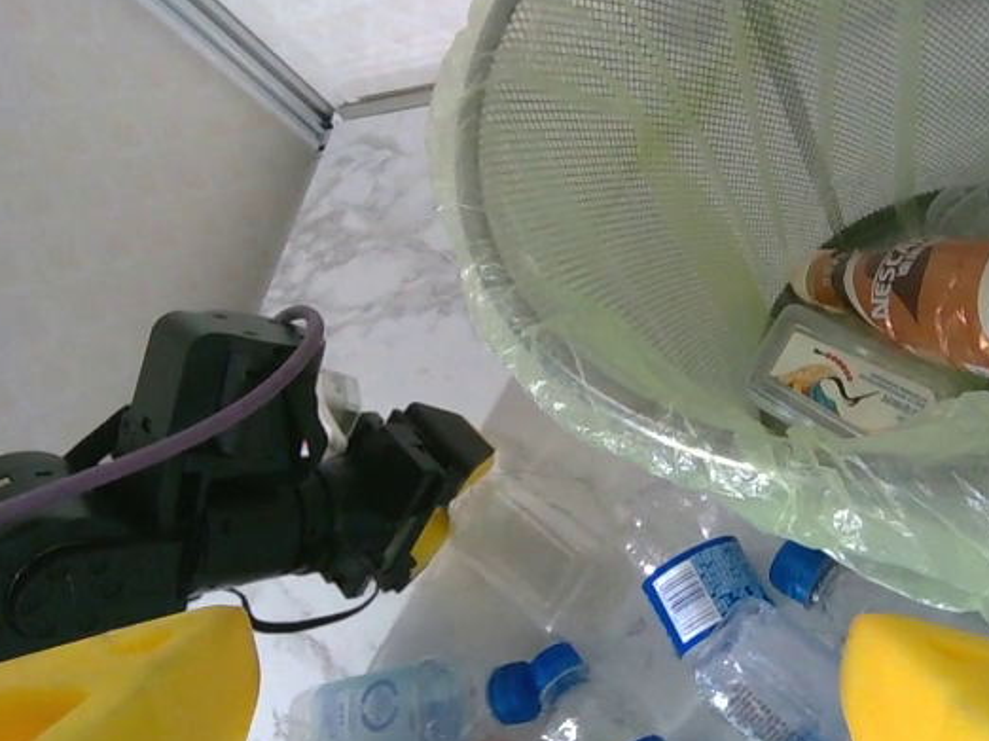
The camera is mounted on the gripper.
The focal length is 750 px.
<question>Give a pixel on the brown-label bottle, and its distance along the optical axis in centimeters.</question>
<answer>(944,304), 31.3 centimetres</answer>
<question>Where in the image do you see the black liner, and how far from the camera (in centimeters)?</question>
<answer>I'd need a view that shows the black liner, and this one doesn't.</answer>
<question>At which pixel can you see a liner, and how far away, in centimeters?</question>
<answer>(925,470), 12.7 centimetres</answer>
